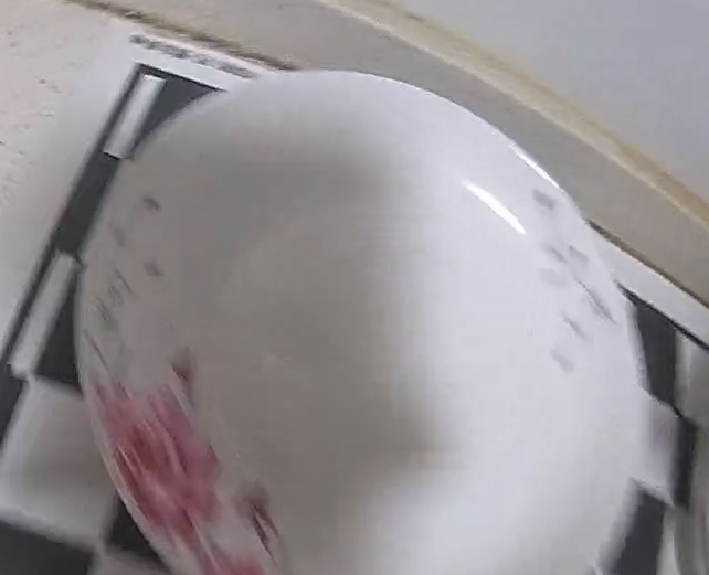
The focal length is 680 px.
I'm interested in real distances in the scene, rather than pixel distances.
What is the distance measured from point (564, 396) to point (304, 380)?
0.375ft

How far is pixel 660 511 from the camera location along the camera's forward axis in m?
0.284

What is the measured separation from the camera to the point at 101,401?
183mm

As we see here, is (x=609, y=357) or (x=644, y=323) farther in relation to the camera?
(x=644, y=323)

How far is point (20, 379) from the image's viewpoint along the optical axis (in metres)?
0.195

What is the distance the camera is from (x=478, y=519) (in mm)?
241

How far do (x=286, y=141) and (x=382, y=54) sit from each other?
3.09 inches

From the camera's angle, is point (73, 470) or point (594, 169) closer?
point (73, 470)

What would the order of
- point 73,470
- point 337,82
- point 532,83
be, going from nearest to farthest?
point 73,470 < point 337,82 < point 532,83

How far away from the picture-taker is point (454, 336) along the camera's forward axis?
0.266 metres

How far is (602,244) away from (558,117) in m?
0.067

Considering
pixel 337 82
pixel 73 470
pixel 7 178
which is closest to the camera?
pixel 73 470

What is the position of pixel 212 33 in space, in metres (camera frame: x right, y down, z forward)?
(-0.057, -0.116, 0.284)

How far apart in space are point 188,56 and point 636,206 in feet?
0.748

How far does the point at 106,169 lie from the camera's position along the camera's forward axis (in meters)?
0.237

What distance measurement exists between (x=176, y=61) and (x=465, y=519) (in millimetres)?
216

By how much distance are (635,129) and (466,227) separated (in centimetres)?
11.5

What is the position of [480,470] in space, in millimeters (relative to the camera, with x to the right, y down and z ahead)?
(50, 67, 249)

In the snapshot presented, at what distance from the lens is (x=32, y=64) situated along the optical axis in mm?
244

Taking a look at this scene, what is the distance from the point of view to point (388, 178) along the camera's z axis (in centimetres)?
26.7

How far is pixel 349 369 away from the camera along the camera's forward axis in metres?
0.243

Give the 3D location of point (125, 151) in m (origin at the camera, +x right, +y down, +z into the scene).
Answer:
(-0.083, -0.054, 0.243)

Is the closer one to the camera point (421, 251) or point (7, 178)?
point (7, 178)
